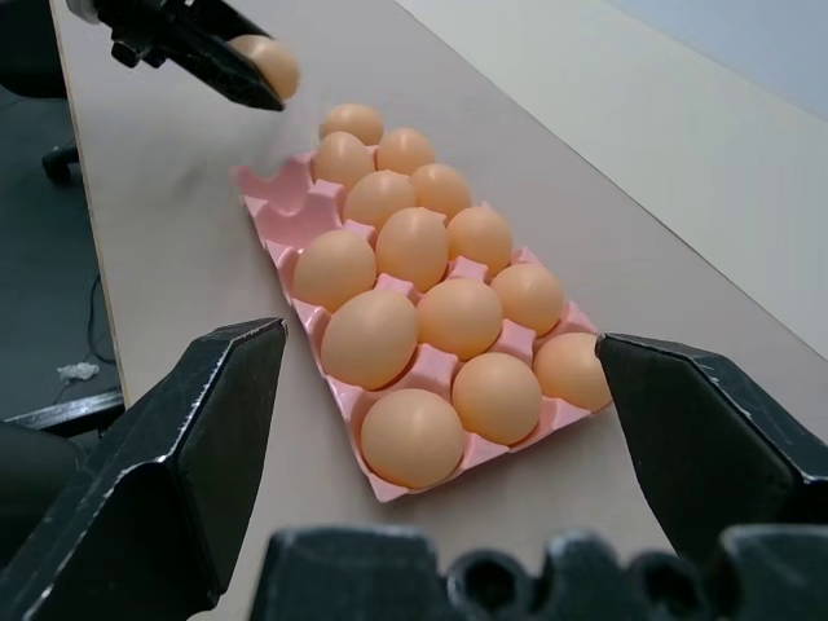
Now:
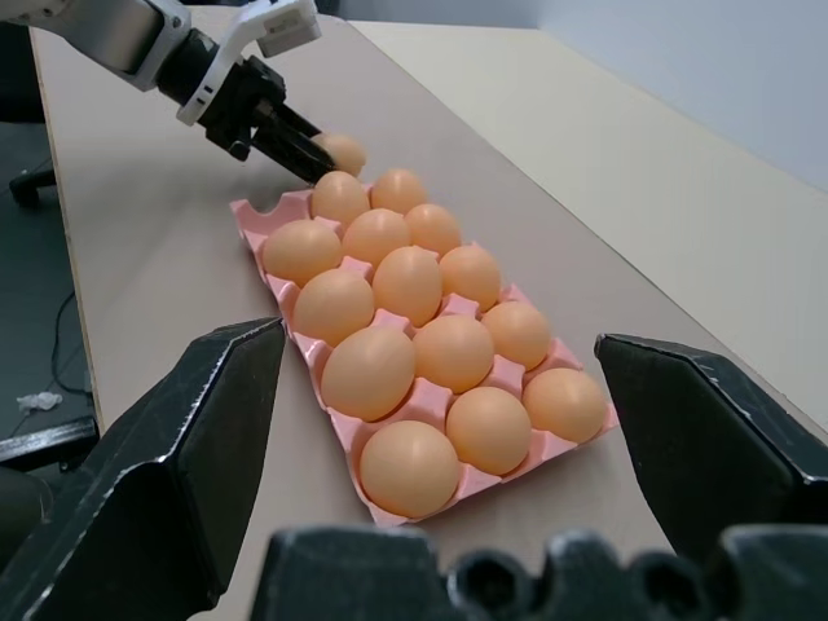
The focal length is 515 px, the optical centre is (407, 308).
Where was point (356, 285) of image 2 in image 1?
[357, 248]
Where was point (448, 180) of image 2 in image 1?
[463, 138]
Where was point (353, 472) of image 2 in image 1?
[354, 443]
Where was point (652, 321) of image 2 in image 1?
[679, 281]
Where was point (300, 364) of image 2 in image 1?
[300, 332]
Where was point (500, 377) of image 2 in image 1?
[509, 342]
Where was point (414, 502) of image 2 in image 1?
[416, 473]
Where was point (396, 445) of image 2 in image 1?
[398, 415]
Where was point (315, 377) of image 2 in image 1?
[314, 344]
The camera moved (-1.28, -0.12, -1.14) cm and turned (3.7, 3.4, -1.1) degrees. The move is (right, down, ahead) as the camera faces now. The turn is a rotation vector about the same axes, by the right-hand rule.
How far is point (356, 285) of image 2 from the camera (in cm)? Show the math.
Same point in image 1: (357, 248)
Lens distortion: small
Without the rotation = (357, 248) rotated by (-3.7, -3.4, 1.1) degrees = (327, 280)
Parallax in x = 327 − 356 = -29 px
Pixels from centre = 327 − 407 = -80 px
Depth = (focal length × move right − pixels from centre × move ahead) / parallax = (515 × (-1.28) − (-80) × (-1.14)) / (-29) = (-659.2 − 91.2) / (-29) = -750.4 / (-29) = 25.9 cm
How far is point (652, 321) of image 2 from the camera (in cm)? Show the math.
Same point in image 1: (679, 281)
Lens distortion: small
Without the rotation = (679, 281) rotated by (-3.7, -3.4, 1.1) degrees = (641, 319)
Parallax in x = 641 − 652 = -11 px
Pixels from centre = 641 − 407 = 234 px
Depth = (focal length × move right − pixels from centre × move ahead) / parallax = (515 × (-1.28) − 234 × (-1.14)) / (-11) = (-659.2 − (-266.76)) / (-11) = -392.44 / (-11) = 35.7 cm
